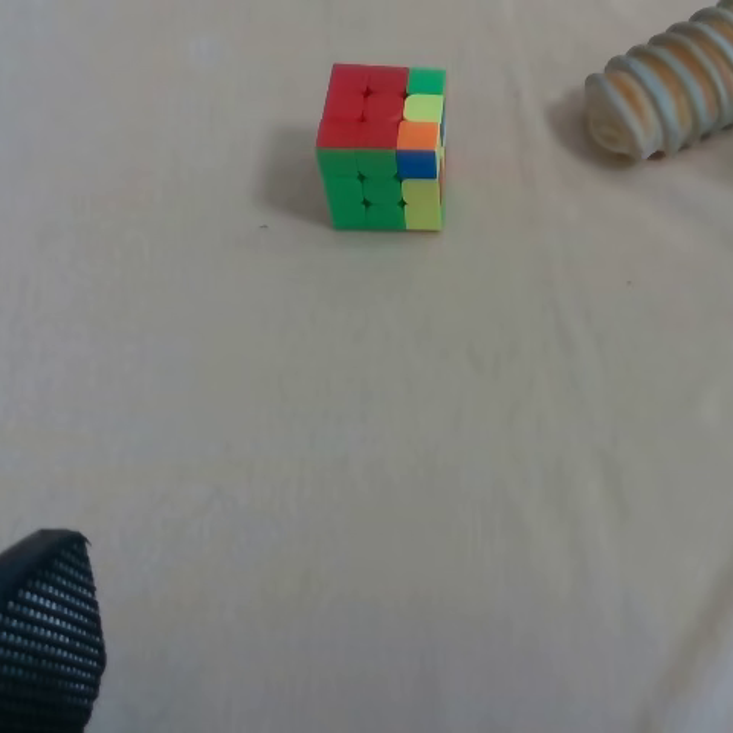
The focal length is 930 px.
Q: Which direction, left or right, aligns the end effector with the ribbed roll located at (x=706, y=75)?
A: right
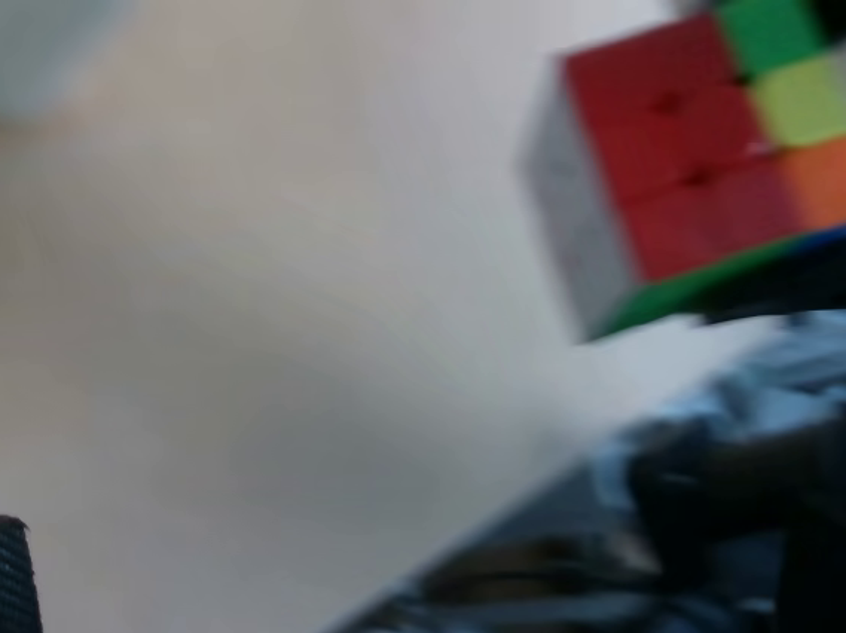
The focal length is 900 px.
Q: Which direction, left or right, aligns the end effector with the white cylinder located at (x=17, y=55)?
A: left
